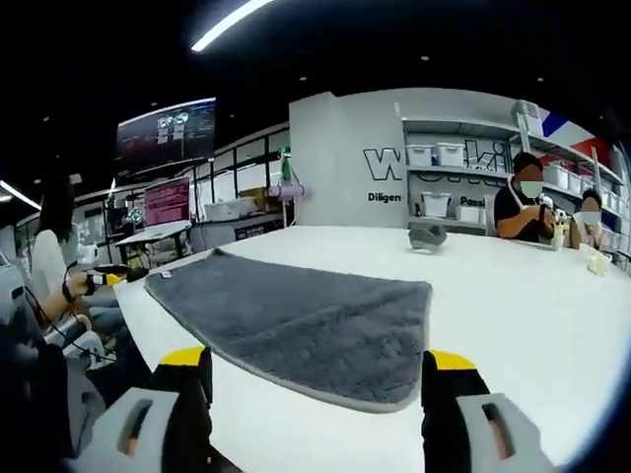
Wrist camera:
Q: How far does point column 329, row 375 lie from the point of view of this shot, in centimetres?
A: 19.7 cm
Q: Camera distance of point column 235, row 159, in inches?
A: 165.4 in
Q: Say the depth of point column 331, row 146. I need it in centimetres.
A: 264.7 cm
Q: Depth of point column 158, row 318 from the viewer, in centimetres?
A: 30.5 cm
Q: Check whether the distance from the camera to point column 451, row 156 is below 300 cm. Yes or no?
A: Yes
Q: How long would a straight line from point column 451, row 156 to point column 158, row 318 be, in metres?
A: 2.322 m
